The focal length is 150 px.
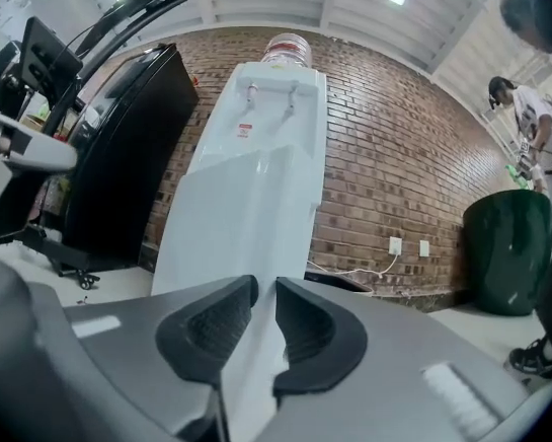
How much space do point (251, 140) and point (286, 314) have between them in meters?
0.36

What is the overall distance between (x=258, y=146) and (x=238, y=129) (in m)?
0.08

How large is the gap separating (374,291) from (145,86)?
1.38 metres

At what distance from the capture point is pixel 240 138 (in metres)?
0.34

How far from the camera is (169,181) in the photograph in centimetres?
67.2

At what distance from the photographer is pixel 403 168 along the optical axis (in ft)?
2.55

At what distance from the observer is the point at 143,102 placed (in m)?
0.36

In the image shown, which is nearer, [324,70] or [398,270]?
[398,270]

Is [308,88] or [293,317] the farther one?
[308,88]

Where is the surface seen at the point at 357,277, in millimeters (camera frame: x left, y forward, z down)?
(-390, 689, 275)

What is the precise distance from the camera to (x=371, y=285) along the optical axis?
0.69 meters

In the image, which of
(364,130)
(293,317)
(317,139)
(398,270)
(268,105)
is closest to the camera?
(293,317)

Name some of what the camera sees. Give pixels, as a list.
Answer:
- door [243,223]

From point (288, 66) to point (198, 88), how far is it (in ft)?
2.71

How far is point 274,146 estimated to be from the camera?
340mm

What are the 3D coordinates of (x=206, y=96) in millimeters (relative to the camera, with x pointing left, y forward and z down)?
(445, 739, -800)

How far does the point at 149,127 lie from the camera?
1.475 feet

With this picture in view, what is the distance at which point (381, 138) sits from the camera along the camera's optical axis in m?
0.79
